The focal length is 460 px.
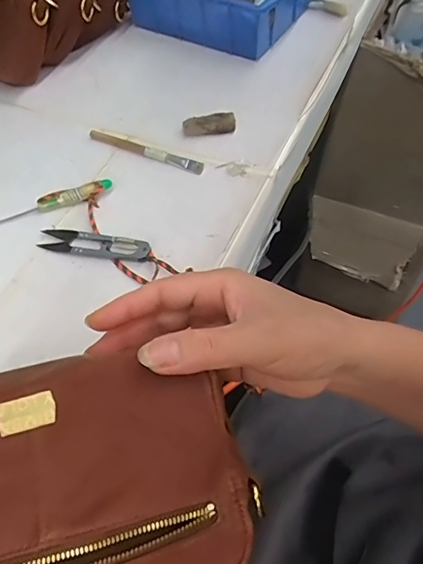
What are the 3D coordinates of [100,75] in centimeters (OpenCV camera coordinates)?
(-13.7, -25.3, 56.7)

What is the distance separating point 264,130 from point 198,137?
67mm

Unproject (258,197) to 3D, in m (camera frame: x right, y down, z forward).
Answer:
(0.043, -0.077, 0.418)

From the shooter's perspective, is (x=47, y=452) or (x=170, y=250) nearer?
(x=47, y=452)

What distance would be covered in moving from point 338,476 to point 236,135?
0.342 metres

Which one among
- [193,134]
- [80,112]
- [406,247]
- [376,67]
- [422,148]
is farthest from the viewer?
[406,247]

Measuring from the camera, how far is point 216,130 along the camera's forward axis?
467 mm

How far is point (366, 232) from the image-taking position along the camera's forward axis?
0.913 m

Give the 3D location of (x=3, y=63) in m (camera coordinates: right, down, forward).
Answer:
(-0.235, -0.246, 0.519)

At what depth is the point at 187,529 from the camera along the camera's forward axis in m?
0.215

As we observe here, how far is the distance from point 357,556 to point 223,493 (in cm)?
24.3

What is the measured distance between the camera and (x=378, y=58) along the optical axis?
639mm

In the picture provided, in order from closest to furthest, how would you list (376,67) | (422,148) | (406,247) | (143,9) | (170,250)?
(170,250)
(143,9)
(376,67)
(422,148)
(406,247)

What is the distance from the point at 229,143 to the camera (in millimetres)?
466

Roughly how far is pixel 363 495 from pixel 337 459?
39 mm

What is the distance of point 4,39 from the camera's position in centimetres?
50.2

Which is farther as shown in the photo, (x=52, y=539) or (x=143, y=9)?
(x=143, y=9)

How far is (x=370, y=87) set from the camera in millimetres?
706

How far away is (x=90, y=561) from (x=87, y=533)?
11 mm

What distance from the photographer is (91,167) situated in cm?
46.1

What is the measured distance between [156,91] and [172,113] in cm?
5.6

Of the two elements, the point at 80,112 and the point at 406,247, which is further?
the point at 406,247

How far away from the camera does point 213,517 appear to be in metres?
0.220
